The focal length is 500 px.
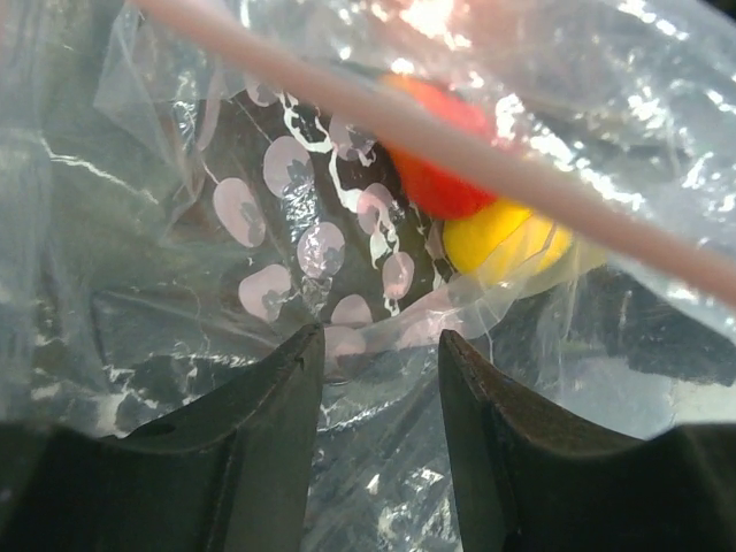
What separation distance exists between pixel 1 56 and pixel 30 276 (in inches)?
2.45

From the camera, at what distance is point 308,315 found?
0.759 ft

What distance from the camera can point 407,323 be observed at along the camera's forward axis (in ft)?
0.911

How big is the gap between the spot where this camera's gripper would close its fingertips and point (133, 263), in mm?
90

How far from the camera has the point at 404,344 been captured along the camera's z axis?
0.914 feet

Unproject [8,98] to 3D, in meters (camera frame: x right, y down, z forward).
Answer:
(-0.101, -0.050, 0.143)

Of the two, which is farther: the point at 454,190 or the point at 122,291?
the point at 454,190

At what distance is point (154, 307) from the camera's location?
180 mm

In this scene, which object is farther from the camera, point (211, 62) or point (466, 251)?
point (466, 251)

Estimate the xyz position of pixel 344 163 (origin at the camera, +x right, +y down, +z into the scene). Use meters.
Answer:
(-0.011, -0.053, 0.234)

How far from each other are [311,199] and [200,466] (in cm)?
17.8

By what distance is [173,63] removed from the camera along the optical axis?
17.3cm

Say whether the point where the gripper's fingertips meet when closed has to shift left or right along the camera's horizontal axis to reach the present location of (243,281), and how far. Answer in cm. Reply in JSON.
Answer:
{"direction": "left", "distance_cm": 5.4}

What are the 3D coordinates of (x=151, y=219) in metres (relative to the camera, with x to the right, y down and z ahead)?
(-0.075, -0.020, 0.175)

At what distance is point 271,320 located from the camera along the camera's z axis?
21.7cm

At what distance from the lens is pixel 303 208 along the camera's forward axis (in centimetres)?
22.1

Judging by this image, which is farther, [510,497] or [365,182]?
[365,182]

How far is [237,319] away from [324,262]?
50 mm

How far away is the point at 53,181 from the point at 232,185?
61 millimetres

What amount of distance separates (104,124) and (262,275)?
80mm

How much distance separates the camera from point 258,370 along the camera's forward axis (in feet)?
0.353

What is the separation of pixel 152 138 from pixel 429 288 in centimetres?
17.2

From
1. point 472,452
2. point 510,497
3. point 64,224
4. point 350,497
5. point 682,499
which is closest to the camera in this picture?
point 682,499

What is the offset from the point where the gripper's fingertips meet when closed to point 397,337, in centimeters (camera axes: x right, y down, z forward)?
(1.3, 1.5, 12.5)

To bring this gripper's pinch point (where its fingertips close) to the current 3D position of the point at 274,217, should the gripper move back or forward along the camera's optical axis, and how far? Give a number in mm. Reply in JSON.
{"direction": "forward", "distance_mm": 62}

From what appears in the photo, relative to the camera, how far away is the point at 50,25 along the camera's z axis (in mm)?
147

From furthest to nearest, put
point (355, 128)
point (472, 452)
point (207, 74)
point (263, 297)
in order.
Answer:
point (355, 128) > point (263, 297) > point (207, 74) > point (472, 452)
